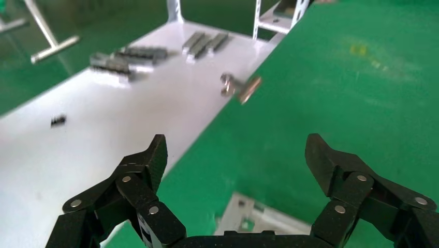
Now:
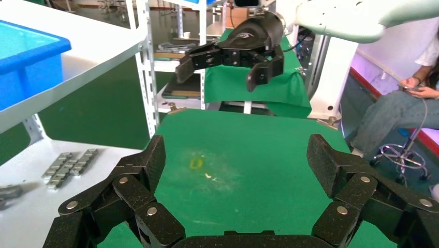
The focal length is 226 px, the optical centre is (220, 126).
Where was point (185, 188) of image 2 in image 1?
[346, 70]
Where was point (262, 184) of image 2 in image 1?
out of view
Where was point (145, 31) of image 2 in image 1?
out of view
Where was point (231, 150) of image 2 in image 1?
[405, 44]
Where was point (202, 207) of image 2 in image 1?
[372, 91]
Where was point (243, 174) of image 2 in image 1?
[427, 70]
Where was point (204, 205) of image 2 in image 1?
[374, 90]
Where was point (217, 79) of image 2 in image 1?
out of view
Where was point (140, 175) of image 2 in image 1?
on the gripper
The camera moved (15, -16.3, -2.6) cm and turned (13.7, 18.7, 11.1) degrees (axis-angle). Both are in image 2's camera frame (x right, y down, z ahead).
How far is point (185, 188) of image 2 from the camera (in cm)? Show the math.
Same point in image 1: (346, 70)
Lens distortion: small
With the camera's turn undone = (346, 70) rotated by (-13.7, -18.7, -11.1) degrees = (253, 115)
Parallax in y = 115 - 188 = -73 px
Pixels from centre = 115 - 126 = -11 px
Depth = (focal length × move down - pixels from centre × move ahead) / parallax = (226 × (-16.3) - (-11) × (-2.6)) / (-73) = (-3683.8 - 28.6) / (-73) = -3712.4 / (-73) = 50.9 cm
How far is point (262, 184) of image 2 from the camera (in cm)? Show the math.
Same point in image 1: out of view, so can't triangulate
Depth by eye ≈ 52.4 cm
